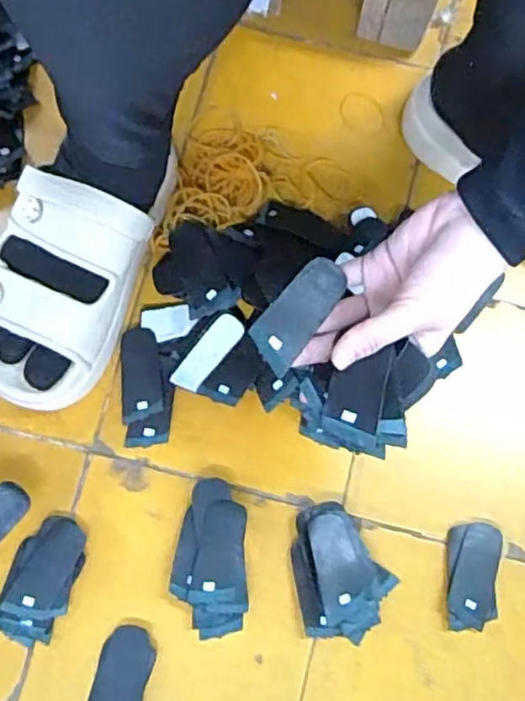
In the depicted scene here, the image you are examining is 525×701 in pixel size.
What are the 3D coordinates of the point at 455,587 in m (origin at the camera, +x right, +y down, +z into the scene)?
(0.143, 0.176, 0.482)

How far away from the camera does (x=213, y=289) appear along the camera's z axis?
511 mm

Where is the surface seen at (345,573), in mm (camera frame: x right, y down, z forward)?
(60, 161, 466)

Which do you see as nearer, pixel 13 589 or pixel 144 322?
pixel 13 589

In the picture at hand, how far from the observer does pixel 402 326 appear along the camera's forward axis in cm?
37.4

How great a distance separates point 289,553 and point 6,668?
223mm

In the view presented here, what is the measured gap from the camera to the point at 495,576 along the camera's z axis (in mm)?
487

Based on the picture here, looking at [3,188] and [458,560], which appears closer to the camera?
[458,560]

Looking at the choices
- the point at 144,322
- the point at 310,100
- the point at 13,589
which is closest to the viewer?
the point at 13,589

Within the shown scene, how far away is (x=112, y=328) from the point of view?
50.8 cm

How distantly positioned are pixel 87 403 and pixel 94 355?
4.7 cm

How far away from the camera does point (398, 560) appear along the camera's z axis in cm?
49.2

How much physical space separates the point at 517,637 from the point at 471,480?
0.379 ft

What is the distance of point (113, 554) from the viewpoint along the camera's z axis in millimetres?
485

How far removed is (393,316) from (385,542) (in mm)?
209

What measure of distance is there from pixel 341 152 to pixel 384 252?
20.3 centimetres

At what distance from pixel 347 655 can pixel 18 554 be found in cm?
25.5

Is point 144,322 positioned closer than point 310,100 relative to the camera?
Yes

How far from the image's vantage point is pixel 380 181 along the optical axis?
56.4 centimetres

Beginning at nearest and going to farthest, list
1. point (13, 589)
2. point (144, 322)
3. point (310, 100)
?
point (13, 589), point (144, 322), point (310, 100)

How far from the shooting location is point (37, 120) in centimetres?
56.8

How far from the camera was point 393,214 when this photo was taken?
0.554 m

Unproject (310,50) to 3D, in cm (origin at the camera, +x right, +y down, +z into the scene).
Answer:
(4.3, -27.0, 59.2)
